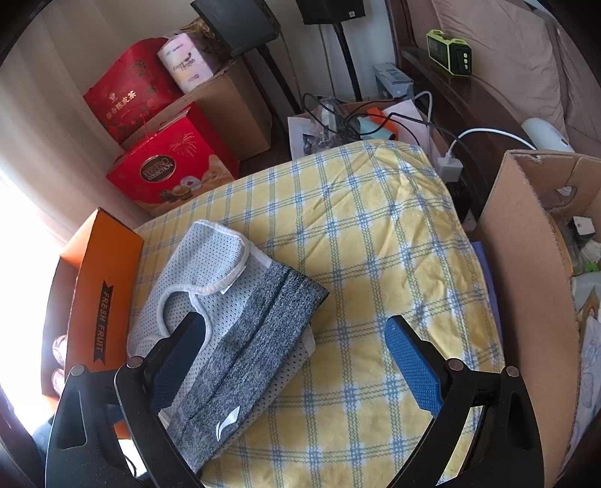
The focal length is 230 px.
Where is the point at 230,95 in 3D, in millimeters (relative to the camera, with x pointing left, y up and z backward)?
(153, 368, -447)

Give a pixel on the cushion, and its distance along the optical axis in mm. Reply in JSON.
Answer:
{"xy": [375, 244], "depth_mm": 179}

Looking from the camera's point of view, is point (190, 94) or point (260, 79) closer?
point (190, 94)

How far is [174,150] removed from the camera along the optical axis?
451 millimetres

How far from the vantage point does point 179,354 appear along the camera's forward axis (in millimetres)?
77

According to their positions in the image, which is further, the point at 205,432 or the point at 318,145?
the point at 318,145

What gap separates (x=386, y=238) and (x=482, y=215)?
11.9 centimetres

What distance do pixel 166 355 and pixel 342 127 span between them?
0.515 m

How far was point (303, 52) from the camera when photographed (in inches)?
23.06

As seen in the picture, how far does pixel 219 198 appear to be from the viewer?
10.88 inches

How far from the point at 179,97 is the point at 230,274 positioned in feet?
1.773

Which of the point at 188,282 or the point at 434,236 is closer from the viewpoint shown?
the point at 434,236

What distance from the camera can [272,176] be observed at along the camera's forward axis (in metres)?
0.262

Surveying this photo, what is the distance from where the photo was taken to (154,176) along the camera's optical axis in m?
0.502

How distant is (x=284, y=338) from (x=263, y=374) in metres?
0.028

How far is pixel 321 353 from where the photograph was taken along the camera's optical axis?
0.504 feet

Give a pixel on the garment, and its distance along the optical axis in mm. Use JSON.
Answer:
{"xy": [245, 360], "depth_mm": 139}

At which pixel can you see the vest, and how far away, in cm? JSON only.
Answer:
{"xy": [210, 256], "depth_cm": 20.9}

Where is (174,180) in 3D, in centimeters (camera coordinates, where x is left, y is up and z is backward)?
(31.7, 18.0, -52.7)

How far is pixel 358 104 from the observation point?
49.4cm

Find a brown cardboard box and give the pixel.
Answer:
[525,280]
